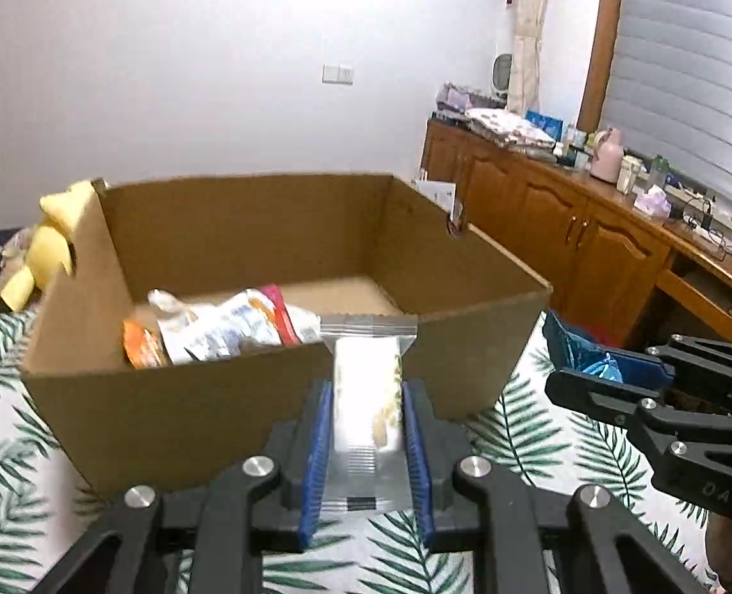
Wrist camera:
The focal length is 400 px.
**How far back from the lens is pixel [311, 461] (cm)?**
Roughly 8.4cm.

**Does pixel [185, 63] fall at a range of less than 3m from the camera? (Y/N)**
Y.

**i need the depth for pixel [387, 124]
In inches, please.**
Roughly 82.4in.

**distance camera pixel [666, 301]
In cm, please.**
Roughly 116.7cm.

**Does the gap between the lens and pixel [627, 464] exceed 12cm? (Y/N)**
Y.

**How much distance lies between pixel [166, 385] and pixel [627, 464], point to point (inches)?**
Roughly 13.9in.

